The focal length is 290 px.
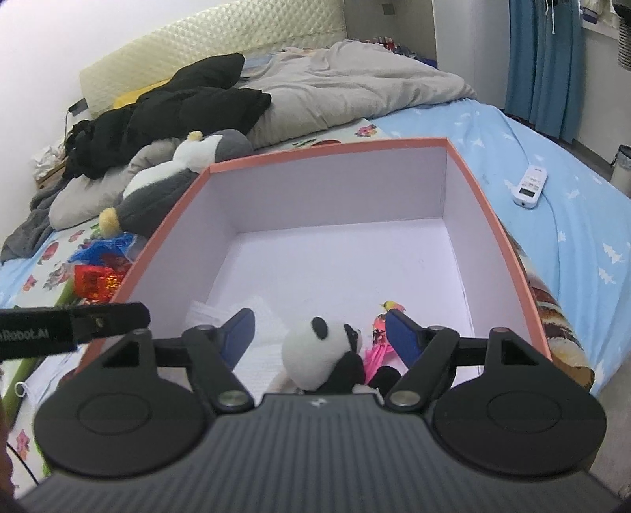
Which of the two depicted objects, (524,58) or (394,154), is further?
(524,58)

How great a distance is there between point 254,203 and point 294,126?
1.072 feet

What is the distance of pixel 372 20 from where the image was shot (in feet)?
5.20

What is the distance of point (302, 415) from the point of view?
0.05 m

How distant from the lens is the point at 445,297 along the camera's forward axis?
28.5 centimetres

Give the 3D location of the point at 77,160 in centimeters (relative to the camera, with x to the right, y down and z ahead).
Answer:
(-67.1, -23.0, 57.7)

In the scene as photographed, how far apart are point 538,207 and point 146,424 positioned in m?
0.49

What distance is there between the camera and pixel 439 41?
1387mm

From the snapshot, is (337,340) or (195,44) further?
(195,44)

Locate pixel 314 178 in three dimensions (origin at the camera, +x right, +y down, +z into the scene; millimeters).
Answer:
(-7, -81, 359)

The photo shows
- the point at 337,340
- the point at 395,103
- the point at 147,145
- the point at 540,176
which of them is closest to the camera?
the point at 337,340

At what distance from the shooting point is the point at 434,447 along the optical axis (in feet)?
0.13

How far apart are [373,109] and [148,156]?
558 mm

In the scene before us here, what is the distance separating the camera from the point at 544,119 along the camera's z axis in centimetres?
150.1

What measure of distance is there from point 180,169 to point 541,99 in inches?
88.14

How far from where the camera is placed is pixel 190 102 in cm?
54.2

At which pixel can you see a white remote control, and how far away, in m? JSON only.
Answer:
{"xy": [531, 186], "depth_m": 0.380}

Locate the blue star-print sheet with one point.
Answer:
[584,221]

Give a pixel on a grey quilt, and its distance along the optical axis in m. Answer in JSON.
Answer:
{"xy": [355, 83], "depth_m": 0.716}

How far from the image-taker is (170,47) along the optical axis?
136.3cm
